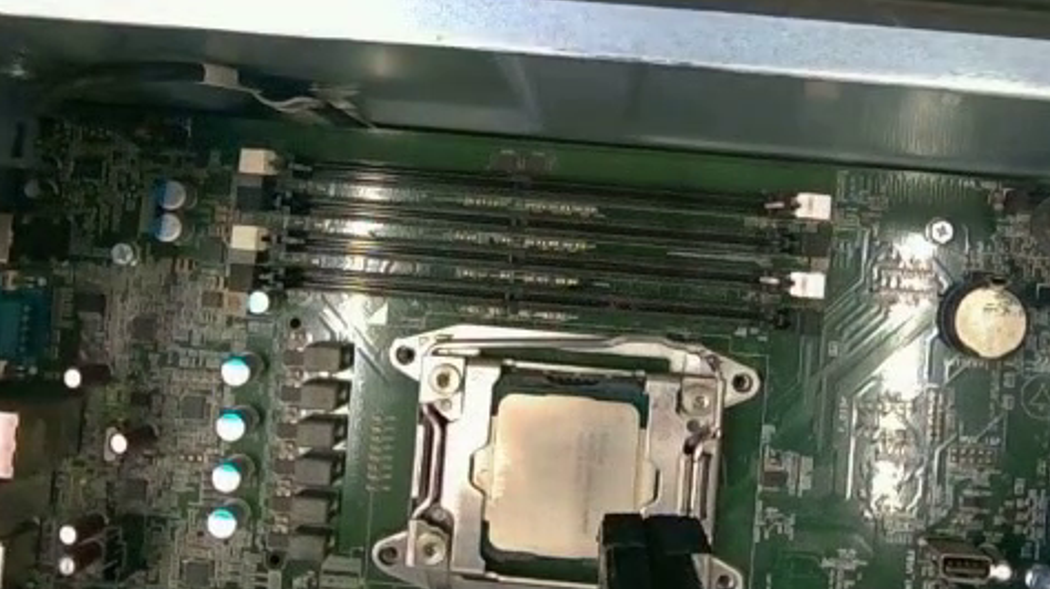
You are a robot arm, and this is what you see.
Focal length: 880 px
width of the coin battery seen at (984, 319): 2.4 centimetres
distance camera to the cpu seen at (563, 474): 24.1 centimetres
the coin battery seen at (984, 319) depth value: 24.4 centimetres
